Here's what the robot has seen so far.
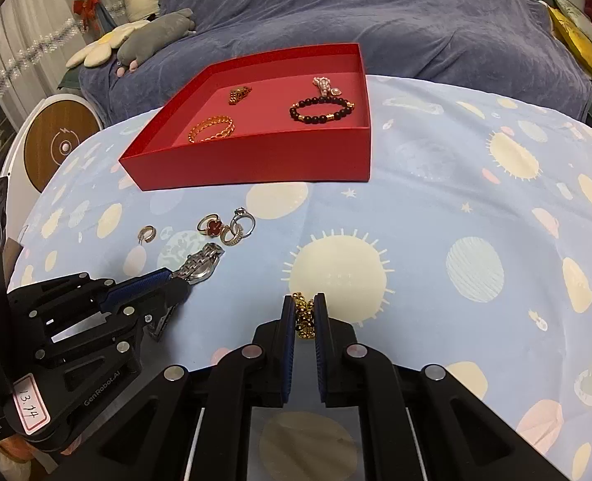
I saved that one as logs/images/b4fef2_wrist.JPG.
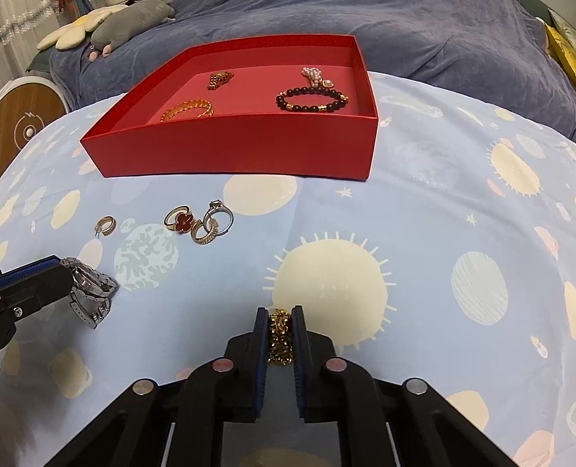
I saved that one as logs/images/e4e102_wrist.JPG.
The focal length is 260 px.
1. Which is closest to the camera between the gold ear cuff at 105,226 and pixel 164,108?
The gold ear cuff at 105,226 is closer to the camera.
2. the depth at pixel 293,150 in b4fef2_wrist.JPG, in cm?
It's 17.5 centimeters away.
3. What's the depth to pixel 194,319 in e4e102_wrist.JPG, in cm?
Estimated at 12.7 centimeters.
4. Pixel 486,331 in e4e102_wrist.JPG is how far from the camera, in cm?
Its depth is about 10.9 centimeters.
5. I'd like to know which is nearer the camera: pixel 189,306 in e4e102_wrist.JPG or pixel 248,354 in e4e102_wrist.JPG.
Pixel 248,354 in e4e102_wrist.JPG is closer to the camera.
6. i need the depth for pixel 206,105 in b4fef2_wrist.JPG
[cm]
Around 33.0 centimeters.
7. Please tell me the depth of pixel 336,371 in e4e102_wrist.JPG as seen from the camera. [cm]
The camera is 7.2 centimeters from pixel 336,371 in e4e102_wrist.JPG.
